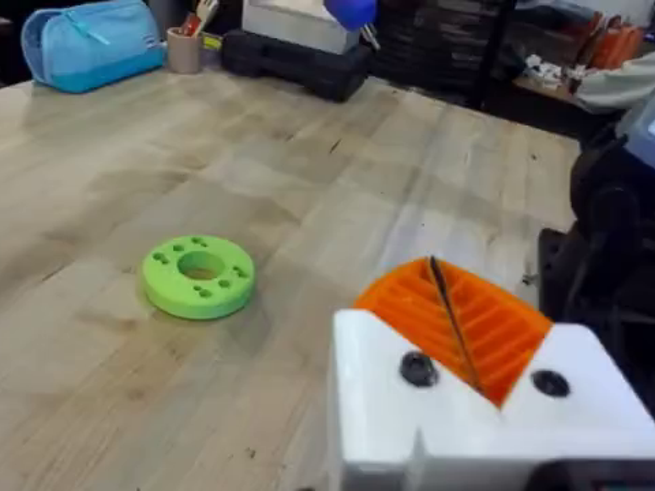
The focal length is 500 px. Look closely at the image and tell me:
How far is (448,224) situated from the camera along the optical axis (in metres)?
0.575

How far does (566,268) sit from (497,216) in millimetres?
154

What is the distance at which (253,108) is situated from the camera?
753 mm

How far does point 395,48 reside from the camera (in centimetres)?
151.4

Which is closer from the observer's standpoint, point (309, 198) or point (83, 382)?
point (83, 382)

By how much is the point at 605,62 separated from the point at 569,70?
5.53 inches

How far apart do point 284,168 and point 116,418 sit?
37.9 cm

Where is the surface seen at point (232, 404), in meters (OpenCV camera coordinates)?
(-0.063, 0.105, 0.325)

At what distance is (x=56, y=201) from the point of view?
0.469 metres

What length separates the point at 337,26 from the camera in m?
0.827

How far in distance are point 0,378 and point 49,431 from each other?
0.055 metres

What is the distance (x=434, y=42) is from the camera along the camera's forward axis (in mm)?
1486

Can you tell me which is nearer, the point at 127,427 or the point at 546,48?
the point at 127,427

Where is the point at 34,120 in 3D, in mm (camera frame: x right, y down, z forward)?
(-354, -151, 592)

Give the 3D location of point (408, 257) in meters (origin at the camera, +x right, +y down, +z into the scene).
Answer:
(0.082, 0.012, 0.504)

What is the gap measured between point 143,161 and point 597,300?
1.593ft

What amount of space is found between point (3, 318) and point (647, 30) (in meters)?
1.878

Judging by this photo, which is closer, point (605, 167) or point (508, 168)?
point (605, 167)

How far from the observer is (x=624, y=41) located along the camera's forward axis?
1532 millimetres

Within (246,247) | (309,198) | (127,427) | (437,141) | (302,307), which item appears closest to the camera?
(127,427)

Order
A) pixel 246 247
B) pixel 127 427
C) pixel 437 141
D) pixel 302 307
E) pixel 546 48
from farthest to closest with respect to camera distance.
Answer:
pixel 546 48
pixel 437 141
pixel 246 247
pixel 302 307
pixel 127 427

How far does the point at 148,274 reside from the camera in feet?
1.256

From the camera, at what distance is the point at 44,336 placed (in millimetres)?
339
